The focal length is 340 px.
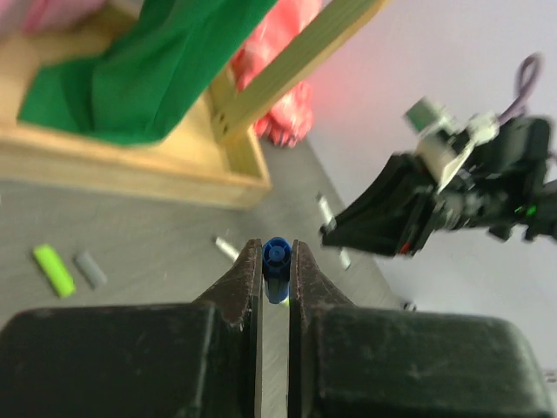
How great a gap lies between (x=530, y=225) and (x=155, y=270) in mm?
366

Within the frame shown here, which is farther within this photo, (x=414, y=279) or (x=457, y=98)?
(x=414, y=279)

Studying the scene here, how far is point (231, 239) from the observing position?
430 millimetres

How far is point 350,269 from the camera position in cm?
62.5

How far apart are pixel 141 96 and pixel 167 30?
2.68 inches

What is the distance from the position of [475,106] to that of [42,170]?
683 mm

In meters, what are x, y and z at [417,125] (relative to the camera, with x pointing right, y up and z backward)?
(0.122, 0.074, -0.299)

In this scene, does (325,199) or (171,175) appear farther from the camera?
(325,199)

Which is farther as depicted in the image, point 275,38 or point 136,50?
point 275,38

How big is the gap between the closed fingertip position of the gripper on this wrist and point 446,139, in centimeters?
21.1

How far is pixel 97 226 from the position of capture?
0.307 metres

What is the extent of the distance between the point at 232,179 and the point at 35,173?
0.622ft

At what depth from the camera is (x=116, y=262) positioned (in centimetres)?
30.4

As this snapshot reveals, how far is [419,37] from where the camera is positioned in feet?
2.162

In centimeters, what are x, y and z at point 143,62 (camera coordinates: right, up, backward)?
(-10.6, 11.5, -26.4)

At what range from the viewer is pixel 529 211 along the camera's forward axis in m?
0.330

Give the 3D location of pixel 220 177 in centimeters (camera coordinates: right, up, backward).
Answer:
(-6.6, 3.7, -38.4)

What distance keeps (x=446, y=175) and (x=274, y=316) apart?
253 millimetres

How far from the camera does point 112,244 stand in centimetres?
30.9

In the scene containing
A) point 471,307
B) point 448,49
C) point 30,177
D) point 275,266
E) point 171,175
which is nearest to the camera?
point 275,266

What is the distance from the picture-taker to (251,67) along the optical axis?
19.97 inches

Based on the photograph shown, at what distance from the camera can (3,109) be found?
0.285 metres

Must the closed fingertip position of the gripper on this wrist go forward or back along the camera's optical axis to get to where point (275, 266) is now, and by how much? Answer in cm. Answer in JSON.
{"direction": "back", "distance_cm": 2.9}

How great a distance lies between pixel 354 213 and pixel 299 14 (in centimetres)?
36.9

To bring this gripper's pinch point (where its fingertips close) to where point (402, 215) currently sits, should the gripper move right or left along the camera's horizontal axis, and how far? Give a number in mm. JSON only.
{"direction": "right", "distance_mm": 124}

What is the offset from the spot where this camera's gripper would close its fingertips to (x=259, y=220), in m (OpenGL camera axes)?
(-0.025, 0.002, -0.341)

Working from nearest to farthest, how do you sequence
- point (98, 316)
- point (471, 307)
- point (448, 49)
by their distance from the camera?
point (98, 316) → point (448, 49) → point (471, 307)
